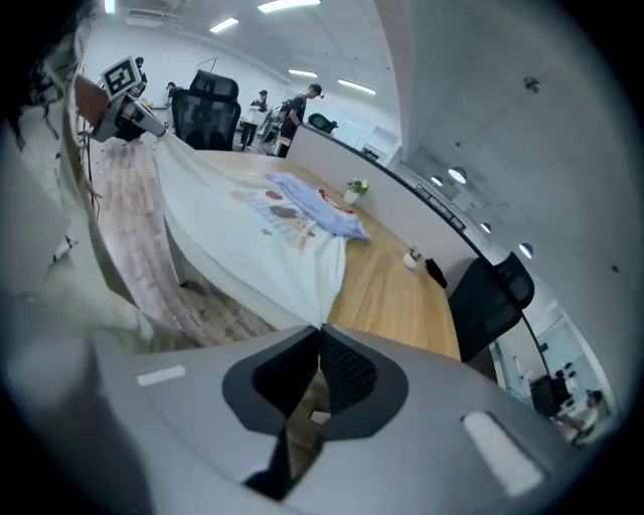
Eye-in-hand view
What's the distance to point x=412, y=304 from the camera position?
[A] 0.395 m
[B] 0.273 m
[A]
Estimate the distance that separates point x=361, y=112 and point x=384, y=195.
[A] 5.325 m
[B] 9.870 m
[A]
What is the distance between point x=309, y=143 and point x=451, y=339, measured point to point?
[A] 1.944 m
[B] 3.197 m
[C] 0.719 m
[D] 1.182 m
[D]
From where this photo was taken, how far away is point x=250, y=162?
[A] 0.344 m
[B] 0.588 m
[B]
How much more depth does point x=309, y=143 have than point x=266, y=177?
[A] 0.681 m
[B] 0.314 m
[B]
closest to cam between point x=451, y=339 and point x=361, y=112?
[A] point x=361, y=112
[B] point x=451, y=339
[B]
